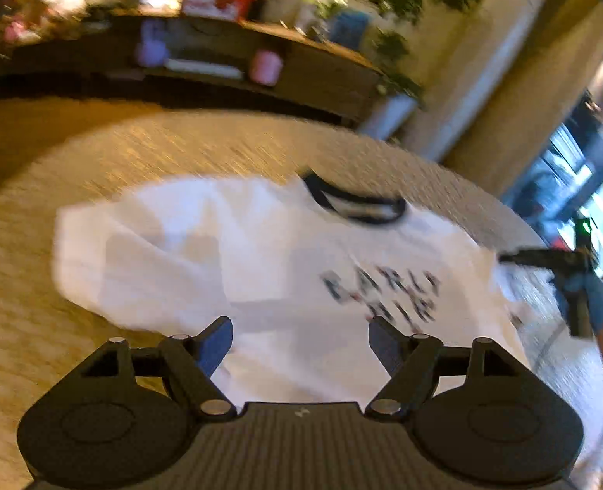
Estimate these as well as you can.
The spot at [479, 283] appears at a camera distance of 0.341 m.
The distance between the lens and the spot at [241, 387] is 0.171 m.
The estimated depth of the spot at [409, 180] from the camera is 0.465 m.
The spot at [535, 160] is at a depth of 1.195 m.
